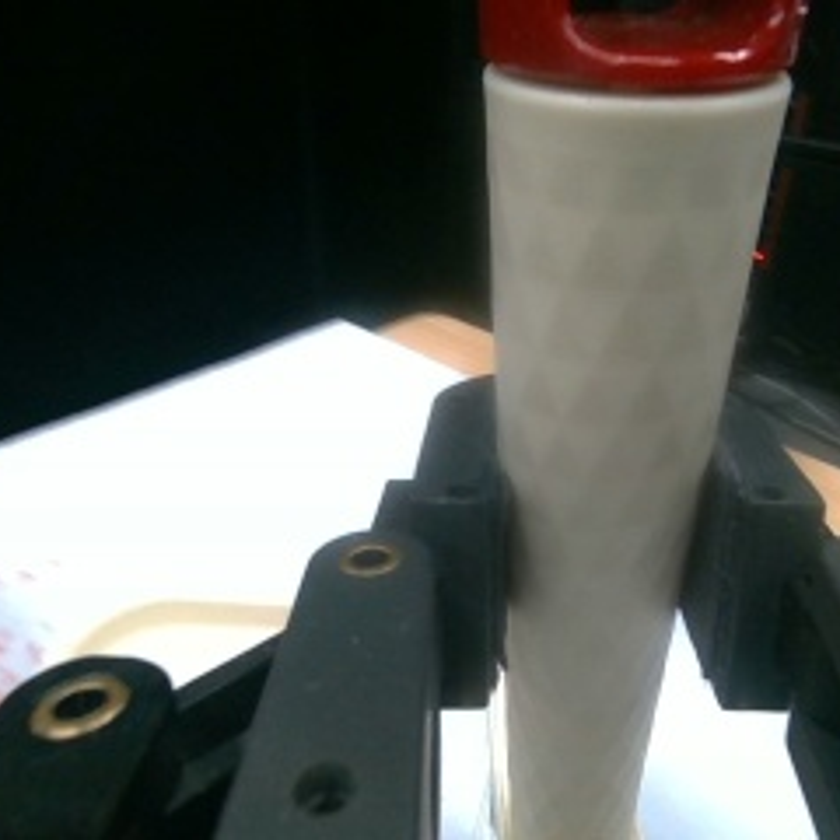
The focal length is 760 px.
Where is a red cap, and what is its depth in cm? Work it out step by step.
Location: (705, 43)
Edge pixels: (484, 45), (796, 45)
Size in the image = 796 - 484 = 312 px
True size ≈ 2.6 cm
Distance = focal length × true size / size in the image = 760 × 2.6 / 312 = 6.3 cm
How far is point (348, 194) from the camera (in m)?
1.338
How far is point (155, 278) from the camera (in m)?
1.084
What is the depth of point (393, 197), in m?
1.419
